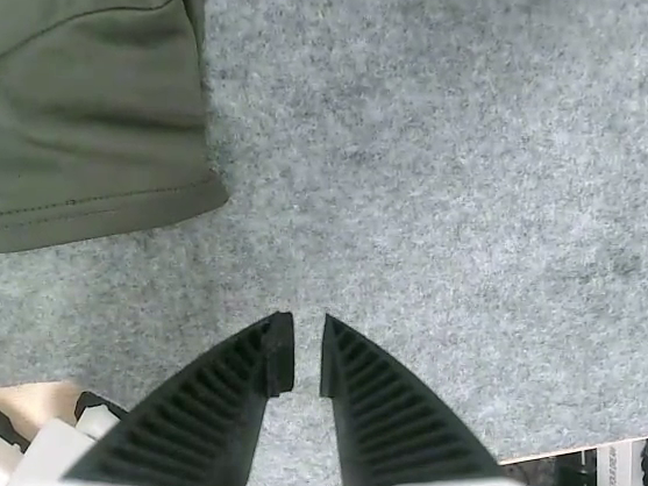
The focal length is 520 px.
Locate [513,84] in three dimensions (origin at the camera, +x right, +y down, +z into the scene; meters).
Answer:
(0.076, -0.064, 0.210)

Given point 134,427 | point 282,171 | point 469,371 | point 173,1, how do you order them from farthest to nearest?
point 469,371 → point 282,171 → point 173,1 → point 134,427

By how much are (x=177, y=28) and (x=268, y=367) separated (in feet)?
0.451

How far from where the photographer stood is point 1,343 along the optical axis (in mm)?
233

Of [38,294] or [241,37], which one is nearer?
[241,37]

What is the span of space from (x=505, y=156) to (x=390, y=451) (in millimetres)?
163

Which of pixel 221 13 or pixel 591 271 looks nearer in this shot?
pixel 221 13

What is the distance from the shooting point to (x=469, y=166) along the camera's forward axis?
0.220 meters

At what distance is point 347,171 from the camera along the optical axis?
0.713ft

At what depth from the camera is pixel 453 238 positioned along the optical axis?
230 mm

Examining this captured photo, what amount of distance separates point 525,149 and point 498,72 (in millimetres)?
34

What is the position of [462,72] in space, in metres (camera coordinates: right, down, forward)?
(0.055, -0.067, 0.207)

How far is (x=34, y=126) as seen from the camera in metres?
0.203

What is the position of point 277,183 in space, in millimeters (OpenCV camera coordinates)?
(-19, -25, 216)

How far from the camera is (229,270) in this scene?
227mm

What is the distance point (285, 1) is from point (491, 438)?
0.226m

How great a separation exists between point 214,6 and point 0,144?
0.098 metres

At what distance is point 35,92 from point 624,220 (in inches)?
9.78

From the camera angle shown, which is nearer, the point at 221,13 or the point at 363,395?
the point at 363,395

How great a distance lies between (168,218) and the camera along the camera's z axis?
0.218 m

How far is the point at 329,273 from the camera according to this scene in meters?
0.231

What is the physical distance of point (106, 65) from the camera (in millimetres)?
198

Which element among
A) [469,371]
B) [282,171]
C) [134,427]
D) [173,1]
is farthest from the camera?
[469,371]
